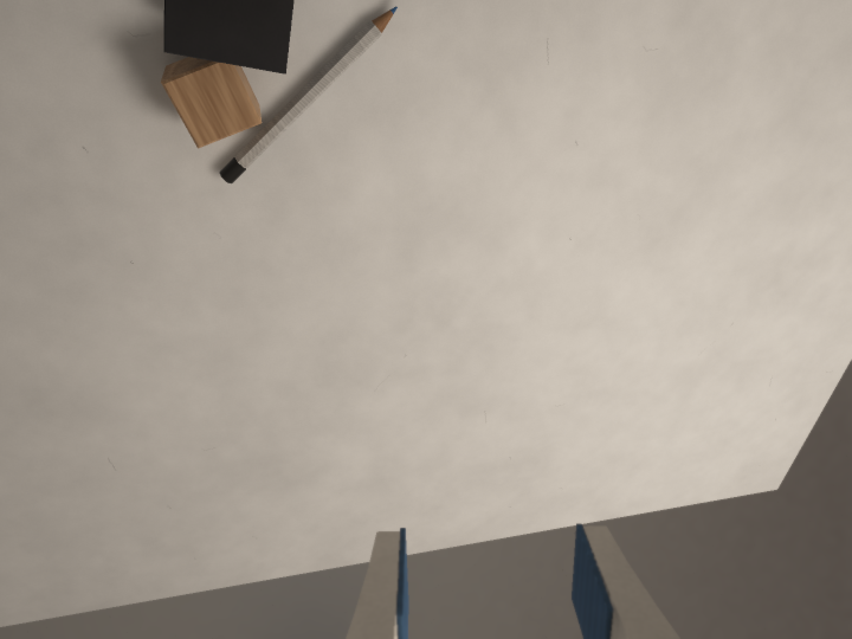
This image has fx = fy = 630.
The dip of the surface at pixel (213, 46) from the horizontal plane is 0 degrees.
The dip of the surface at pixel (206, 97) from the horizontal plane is 0 degrees.
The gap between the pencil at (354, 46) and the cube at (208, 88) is 0.9 centimeters.
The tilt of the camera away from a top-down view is 38 degrees.
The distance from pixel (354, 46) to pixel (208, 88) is 8.2 centimeters.
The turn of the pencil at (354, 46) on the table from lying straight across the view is 40 degrees.
